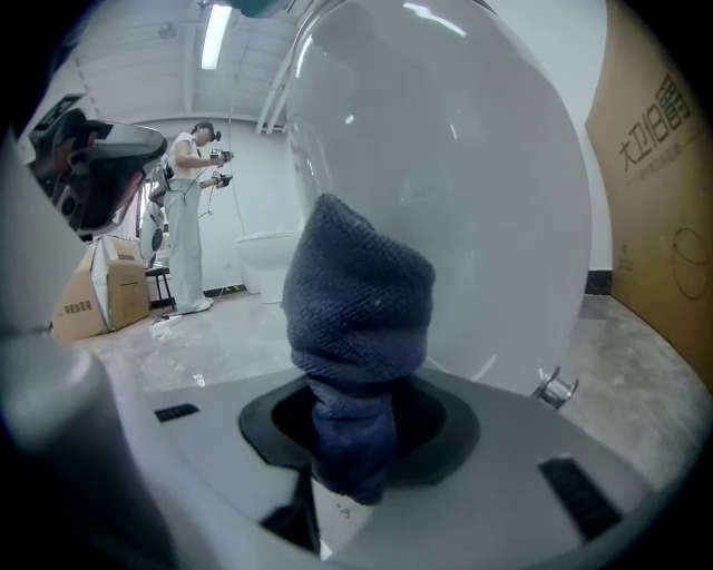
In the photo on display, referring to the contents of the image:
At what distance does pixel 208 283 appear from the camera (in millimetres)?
1678

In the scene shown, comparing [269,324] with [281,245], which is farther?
[281,245]

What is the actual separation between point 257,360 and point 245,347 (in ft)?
0.333

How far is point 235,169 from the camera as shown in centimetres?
177.2

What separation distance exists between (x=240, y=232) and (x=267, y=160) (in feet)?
3.952

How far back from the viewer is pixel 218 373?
10.83 inches

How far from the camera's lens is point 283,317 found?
0.669 meters

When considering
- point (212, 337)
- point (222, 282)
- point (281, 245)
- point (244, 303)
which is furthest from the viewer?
point (222, 282)

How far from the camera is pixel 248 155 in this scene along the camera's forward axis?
1.854 metres

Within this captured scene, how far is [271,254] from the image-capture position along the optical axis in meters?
0.919

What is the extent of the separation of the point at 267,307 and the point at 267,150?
264.0cm

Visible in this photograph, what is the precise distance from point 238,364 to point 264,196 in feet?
8.329

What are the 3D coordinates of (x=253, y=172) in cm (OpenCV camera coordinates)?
(-159.0, -160.9, 193.2)

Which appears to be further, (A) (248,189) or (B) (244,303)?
(A) (248,189)

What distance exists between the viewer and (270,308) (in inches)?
33.60

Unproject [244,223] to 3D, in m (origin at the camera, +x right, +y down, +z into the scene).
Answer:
(-1.601, -0.805, 1.935)

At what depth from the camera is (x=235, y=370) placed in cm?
29.4
